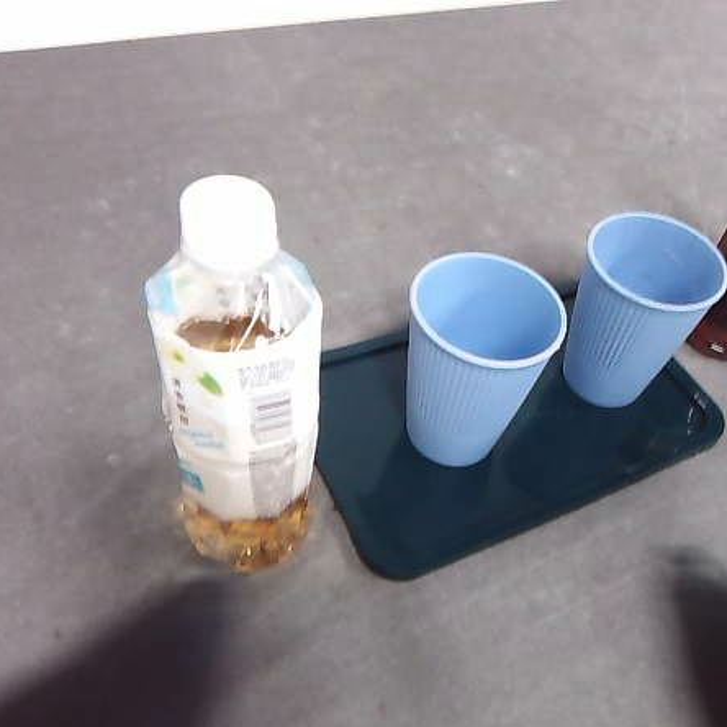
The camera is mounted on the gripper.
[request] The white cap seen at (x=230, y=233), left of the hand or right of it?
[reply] left
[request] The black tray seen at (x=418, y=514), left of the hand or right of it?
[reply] left
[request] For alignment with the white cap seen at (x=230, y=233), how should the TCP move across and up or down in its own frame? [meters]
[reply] left by 0.075 meters and up by 0.034 meters
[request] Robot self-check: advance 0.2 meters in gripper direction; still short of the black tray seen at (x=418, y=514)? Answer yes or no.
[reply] yes
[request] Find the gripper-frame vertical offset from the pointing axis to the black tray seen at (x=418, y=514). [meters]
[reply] down by 0.141 meters
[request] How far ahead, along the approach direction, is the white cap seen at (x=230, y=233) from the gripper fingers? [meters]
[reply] approx. 0.147 meters
